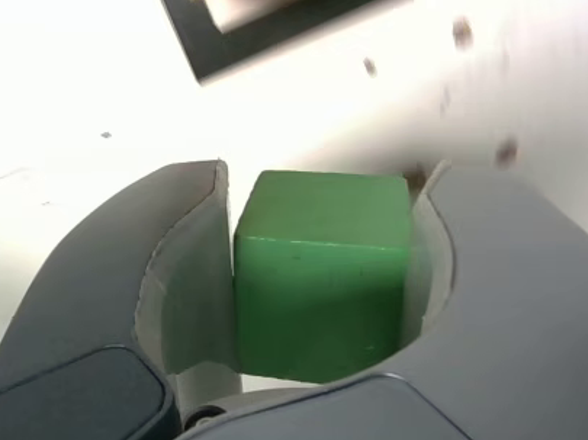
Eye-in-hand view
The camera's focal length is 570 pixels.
Tell me if the green cube at (320, 283) is beyond 23 centimetres from the camera.
Options: No | Yes
=> No
Judge whether pixel (307, 138) lies more than 10 centimetres away from the camera.
Options: Yes | No
=> Yes
How far off is pixel (102, 337) from whoever took this picture?
Options: 24.8 centimetres | 7.5 centimetres | 13.6 centimetres
=> 7.5 centimetres
